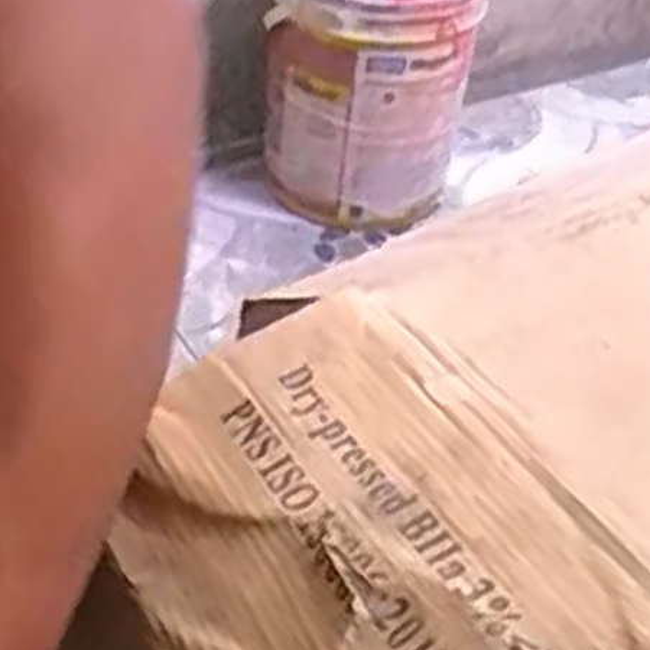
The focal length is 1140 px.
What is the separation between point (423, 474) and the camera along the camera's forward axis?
27.8cm

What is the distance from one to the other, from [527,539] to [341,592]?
45mm

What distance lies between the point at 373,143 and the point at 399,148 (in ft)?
0.073

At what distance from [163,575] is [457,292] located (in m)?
0.117

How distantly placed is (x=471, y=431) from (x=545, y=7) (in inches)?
36.26

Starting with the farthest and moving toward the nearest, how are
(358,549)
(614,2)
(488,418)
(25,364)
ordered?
(614,2)
(488,418)
(358,549)
(25,364)

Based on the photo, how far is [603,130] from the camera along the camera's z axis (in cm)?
113.8

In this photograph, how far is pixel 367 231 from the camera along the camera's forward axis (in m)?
0.962

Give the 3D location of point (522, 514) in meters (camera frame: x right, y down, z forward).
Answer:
(0.046, 0.045, 0.268)

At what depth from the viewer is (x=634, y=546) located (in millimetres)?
261

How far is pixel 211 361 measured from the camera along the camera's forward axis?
308mm

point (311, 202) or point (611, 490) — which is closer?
point (611, 490)

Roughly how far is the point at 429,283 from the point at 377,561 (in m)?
0.101

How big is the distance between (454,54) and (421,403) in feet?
2.196

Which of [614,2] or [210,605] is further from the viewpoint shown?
[614,2]

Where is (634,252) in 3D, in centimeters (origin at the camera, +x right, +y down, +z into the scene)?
(9.5, -2.2, 35.8)

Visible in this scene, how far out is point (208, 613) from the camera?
0.271 m

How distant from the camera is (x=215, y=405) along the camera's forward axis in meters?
0.302

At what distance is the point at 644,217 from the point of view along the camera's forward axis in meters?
0.370

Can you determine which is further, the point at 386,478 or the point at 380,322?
the point at 380,322

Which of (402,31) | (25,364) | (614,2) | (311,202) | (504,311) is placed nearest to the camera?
(25,364)

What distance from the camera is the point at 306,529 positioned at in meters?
0.269

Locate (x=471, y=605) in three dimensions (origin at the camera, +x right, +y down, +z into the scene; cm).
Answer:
(3.2, 6.2, 25.0)
